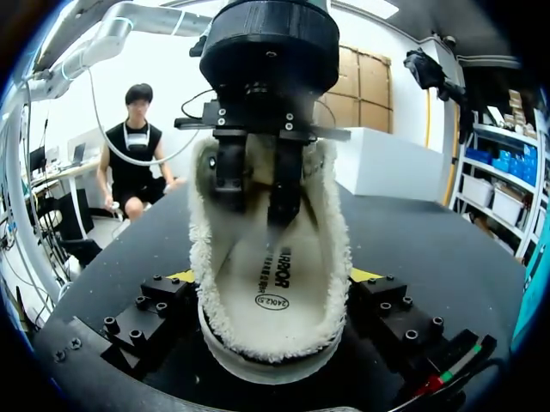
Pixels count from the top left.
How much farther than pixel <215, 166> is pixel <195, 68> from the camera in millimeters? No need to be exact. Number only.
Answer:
1037
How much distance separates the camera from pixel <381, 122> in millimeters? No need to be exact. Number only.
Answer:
1319
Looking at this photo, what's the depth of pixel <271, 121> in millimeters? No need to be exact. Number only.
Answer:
116
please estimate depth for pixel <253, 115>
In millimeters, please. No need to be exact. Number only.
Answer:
113
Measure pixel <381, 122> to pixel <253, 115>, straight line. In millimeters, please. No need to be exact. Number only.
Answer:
1685
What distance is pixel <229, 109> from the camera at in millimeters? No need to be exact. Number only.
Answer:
111
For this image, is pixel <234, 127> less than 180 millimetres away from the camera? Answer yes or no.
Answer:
yes
